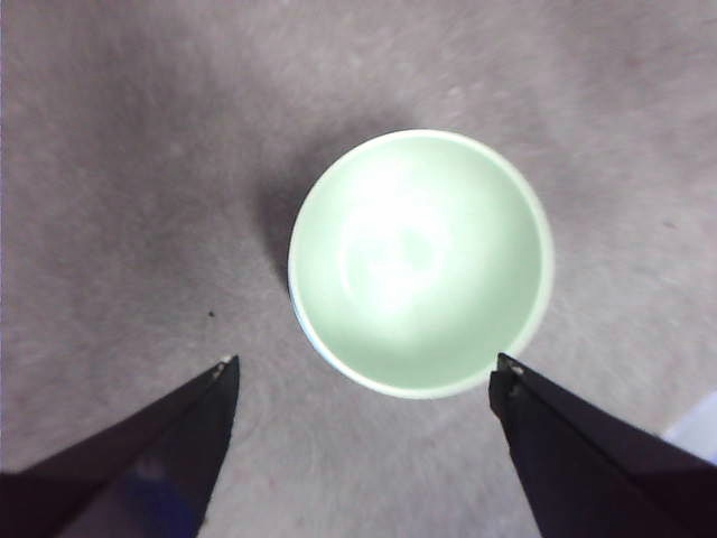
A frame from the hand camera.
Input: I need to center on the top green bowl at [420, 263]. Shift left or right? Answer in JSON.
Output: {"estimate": "right"}
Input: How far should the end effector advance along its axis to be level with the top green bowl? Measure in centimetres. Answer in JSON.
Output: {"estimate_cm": 21.1}
